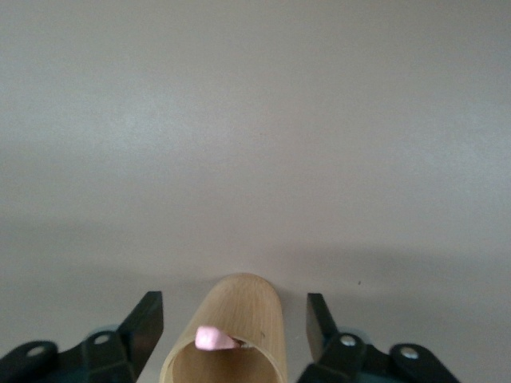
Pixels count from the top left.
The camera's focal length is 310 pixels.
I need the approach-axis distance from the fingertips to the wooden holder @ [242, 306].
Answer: Around 0.067 m.
